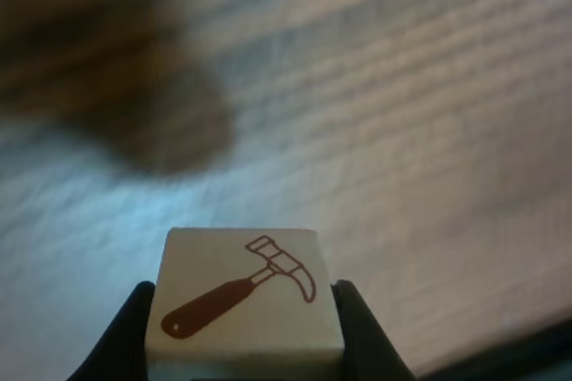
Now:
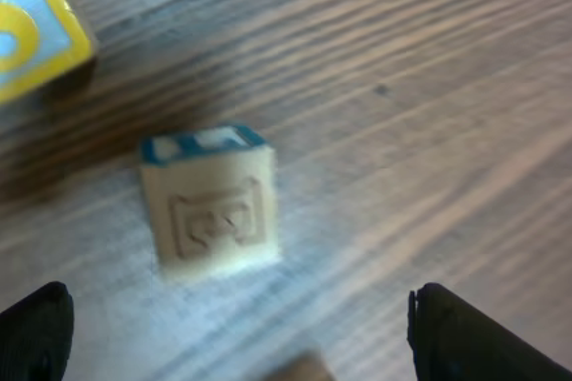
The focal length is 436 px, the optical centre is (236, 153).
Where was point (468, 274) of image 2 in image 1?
out of view
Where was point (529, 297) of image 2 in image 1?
out of view
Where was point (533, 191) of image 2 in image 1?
out of view
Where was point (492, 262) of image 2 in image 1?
out of view
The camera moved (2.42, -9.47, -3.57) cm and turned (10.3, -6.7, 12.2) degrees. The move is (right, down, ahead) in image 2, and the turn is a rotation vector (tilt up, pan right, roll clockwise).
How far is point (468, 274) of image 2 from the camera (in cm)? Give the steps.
Same point in image 1: out of view, so can't triangulate
Estimated depth ≈ 16.2 cm
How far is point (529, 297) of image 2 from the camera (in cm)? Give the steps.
Same point in image 1: out of view, so can't triangulate
Estimated depth ≈ 17.2 cm
